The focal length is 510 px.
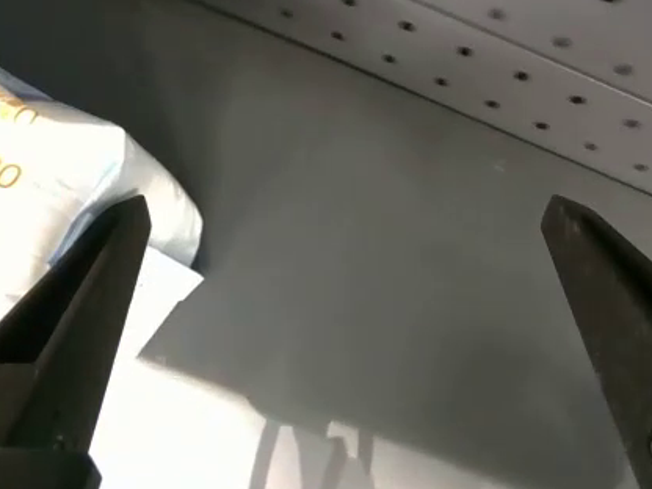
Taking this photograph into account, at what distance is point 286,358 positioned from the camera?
219mm

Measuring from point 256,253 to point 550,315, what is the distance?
138mm

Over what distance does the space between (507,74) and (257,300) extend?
0.138 m

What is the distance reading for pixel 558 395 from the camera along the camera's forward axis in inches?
9.35

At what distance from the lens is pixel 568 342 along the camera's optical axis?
24.4 centimetres

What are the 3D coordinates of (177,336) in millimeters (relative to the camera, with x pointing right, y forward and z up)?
(-61, 213, -38)

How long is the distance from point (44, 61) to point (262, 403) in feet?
0.585

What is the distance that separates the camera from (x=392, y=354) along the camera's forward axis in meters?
0.227

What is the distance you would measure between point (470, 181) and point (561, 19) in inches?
3.41

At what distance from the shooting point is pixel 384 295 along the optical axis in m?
0.232

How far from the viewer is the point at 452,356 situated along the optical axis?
232 millimetres

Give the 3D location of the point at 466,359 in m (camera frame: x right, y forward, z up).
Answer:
(0.061, 0.233, -0.050)

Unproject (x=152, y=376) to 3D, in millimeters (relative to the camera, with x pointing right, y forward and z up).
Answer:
(-70, 210, -54)

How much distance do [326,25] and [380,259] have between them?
0.104 meters

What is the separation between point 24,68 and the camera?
8.84 inches

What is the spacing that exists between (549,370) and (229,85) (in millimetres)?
194

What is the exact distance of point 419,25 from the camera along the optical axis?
0.204 m

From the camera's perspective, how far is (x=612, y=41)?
0.589ft
